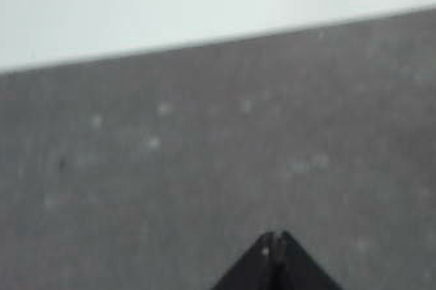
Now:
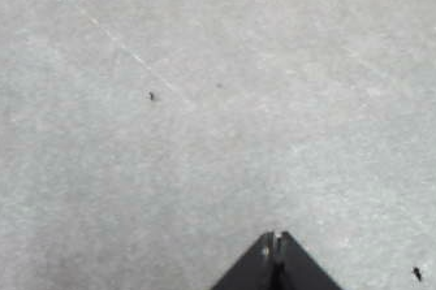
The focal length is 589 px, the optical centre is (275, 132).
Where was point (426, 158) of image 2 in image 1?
out of view
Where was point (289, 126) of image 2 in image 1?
out of view
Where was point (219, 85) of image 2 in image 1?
out of view
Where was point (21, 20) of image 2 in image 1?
out of view
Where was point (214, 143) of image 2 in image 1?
out of view
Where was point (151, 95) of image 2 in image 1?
out of view
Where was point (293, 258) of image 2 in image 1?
on the gripper
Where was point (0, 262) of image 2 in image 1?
out of view
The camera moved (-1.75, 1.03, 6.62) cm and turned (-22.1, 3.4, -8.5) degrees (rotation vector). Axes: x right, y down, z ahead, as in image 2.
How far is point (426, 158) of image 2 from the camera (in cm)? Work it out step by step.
Match in image 1: out of view, so can't triangulate
Depth by eye ≈ 23.3 cm
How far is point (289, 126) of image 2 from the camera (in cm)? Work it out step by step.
Match in image 1: out of view, so can't triangulate
Depth by eye ≈ 23.6 cm
